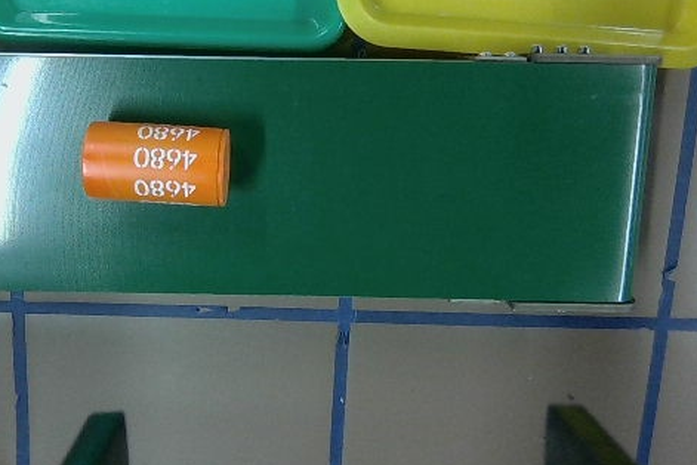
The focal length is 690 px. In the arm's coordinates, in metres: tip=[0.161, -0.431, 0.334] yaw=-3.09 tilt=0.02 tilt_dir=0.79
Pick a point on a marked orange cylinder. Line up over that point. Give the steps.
Marked orange cylinder: at (132, 160)
Where the gripper would land: (307, 216)
Error right in the image ≈ -0.100 m
Error up in the image ≈ 0.040 m
Image right, in the arm's axes = (cos(yaw), sin(yaw)) = (cos(-3.09), sin(-3.09)) = (-0.999, -0.052)
Image up, in the arm's axes = (-sin(yaw), cos(yaw)) = (0.052, -0.999)
Move = error right · image right + error up · image up = -0.100 · (-0.999, -0.052) + 0.040 · (0.052, -0.999) = (0.102, -0.035) m
New position = tip + move = (0.161, -0.431) + (0.102, -0.035) = (0.263, -0.466) m
Distance to move = √(0.102² + (-0.035)²) = 0.108 m
Lined up to begin with (within 0.02 m)? 0.108 ≥ 0.02, so no
